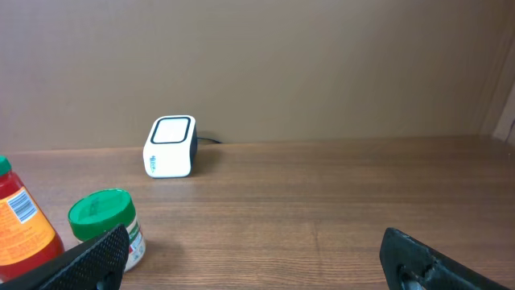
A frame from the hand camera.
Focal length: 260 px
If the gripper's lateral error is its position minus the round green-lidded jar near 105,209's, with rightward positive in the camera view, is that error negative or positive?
Positive
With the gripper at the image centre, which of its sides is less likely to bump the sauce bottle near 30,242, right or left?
Right
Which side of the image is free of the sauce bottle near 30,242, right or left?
Right
